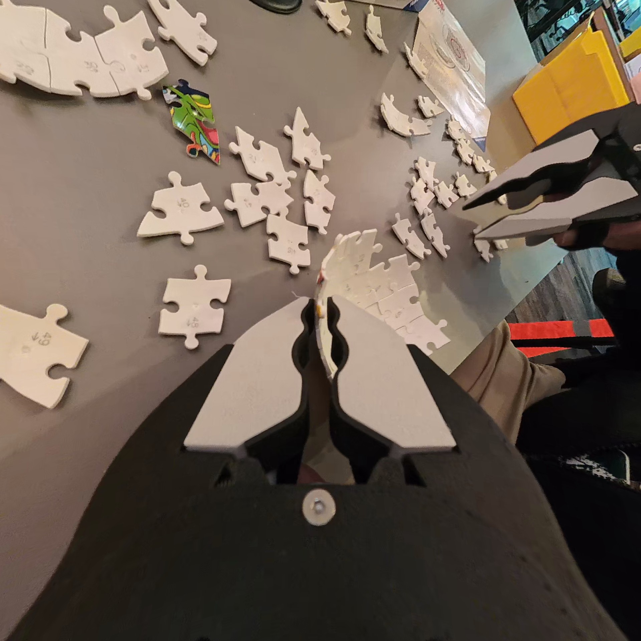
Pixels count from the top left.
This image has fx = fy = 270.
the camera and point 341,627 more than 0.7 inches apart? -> Yes
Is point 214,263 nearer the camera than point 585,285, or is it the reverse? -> point 214,263
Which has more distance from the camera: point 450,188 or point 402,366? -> point 450,188
